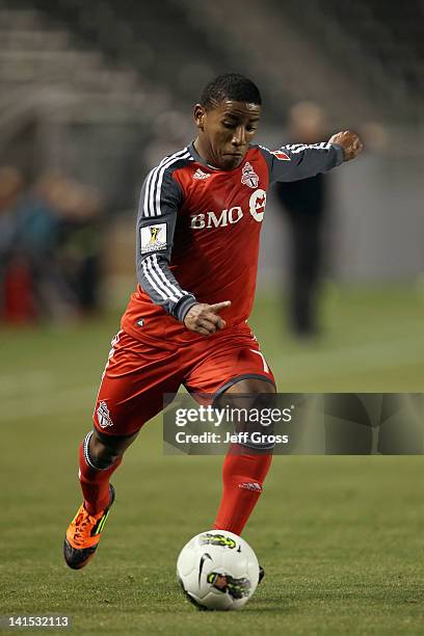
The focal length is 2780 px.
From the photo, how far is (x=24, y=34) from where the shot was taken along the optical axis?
58.2 meters

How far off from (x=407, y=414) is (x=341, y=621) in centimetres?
538

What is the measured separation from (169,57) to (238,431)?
158 ft

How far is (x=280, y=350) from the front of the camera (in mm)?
35969

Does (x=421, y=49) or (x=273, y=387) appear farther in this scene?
(x=421, y=49)

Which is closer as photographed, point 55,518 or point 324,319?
point 55,518

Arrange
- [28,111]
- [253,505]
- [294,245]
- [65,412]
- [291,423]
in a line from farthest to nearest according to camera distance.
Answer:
1. [28,111]
2. [294,245]
3. [65,412]
4. [291,423]
5. [253,505]

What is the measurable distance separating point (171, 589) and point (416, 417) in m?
3.84

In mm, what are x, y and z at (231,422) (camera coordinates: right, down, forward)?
(85, 464, 12336)

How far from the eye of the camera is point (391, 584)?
41.2ft

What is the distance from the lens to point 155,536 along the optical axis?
16000mm

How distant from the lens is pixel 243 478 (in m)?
12.1

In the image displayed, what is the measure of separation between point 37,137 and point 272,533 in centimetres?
4274

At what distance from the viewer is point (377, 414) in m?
16.0

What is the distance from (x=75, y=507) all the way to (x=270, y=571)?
4.60m

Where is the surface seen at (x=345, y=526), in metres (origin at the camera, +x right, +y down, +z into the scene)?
(0.79, 1.24, 16.50)

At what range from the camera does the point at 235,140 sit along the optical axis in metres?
12.5

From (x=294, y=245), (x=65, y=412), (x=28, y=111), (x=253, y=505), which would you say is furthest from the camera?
(x=28, y=111)

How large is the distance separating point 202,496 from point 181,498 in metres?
0.22

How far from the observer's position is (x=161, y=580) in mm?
13070

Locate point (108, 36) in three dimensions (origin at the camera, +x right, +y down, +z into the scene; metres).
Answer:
(-2.21, -6.01, 59.37)

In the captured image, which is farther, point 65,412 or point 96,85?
point 96,85

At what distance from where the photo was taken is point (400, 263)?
61.1 m
